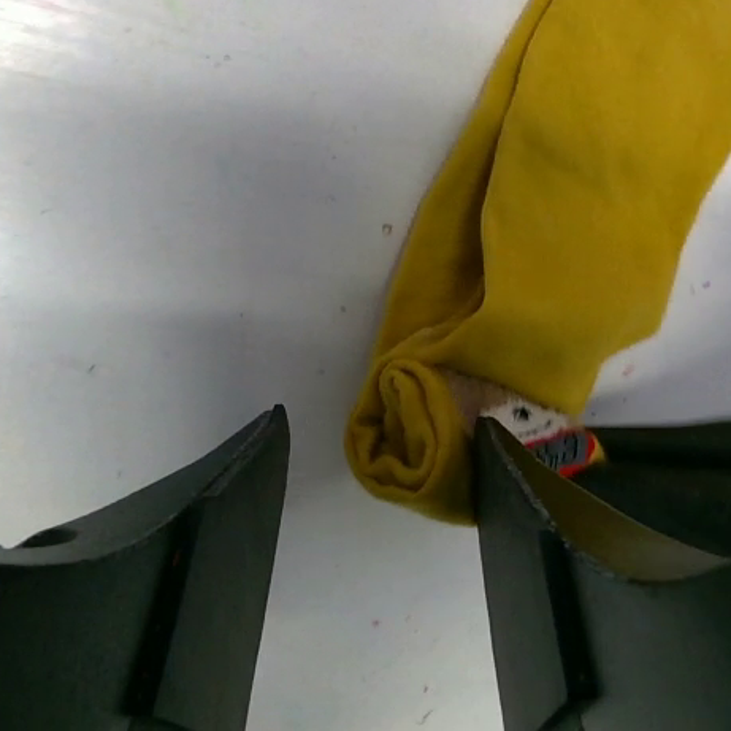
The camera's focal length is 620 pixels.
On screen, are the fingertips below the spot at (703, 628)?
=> no
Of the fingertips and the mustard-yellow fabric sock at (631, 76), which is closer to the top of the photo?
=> the mustard-yellow fabric sock at (631, 76)
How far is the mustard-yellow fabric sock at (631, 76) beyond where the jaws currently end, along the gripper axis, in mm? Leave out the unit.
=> 83
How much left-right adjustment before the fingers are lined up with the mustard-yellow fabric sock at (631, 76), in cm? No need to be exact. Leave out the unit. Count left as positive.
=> -7
